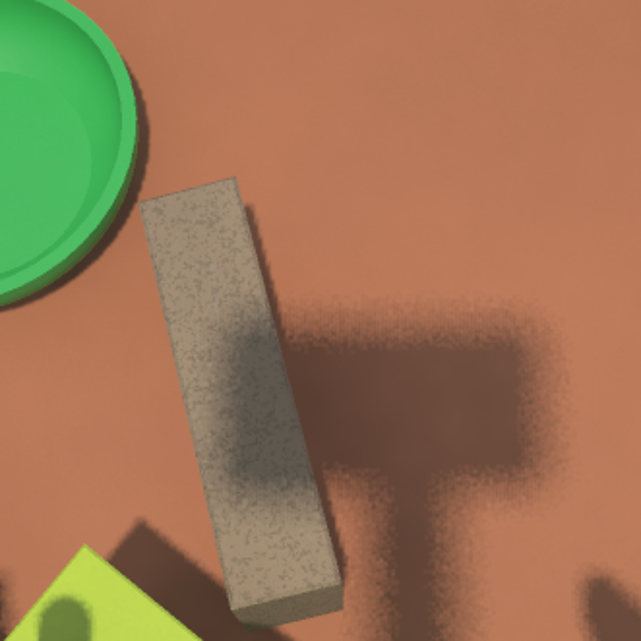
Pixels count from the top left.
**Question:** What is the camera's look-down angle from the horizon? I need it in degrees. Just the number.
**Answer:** 68

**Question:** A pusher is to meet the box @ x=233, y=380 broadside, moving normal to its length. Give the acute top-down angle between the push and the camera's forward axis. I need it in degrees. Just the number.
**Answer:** 76

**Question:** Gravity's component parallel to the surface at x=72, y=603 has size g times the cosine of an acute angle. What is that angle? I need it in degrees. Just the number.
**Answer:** 90

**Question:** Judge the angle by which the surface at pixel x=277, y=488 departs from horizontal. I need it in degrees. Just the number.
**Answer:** 0

